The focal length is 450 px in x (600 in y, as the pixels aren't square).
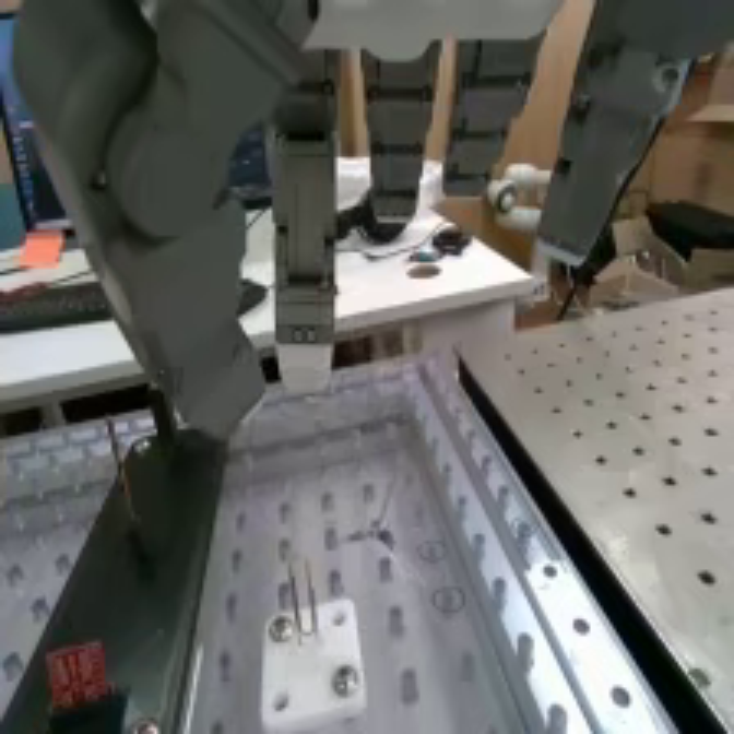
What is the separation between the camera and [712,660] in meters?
0.171

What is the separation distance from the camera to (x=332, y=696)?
17.0 cm

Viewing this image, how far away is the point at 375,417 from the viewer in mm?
327

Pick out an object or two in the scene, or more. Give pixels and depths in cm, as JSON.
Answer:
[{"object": "clip", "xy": [312, 601], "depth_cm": 19.9}, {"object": "white block", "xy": [312, 670], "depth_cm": 17.8}]

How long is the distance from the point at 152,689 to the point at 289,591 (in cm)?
6.4

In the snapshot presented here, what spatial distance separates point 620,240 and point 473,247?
6.011ft

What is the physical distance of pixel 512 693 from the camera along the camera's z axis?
171 mm

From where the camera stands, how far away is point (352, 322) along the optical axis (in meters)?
0.669

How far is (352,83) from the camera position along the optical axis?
7.591ft

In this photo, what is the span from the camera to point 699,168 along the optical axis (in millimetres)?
2558

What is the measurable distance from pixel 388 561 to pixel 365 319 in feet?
1.523

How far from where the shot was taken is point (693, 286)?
1.928 meters

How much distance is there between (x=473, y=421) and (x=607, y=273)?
2145 millimetres

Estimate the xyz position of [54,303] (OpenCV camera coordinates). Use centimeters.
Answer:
(-58.1, -8.6, 81.3)

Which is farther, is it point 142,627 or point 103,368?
point 103,368

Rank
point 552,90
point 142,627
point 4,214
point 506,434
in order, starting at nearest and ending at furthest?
point 142,627, point 506,434, point 4,214, point 552,90

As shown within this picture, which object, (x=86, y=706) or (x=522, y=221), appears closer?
(x=86, y=706)

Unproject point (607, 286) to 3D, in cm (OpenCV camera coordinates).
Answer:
(105.4, -26.5, 199.3)
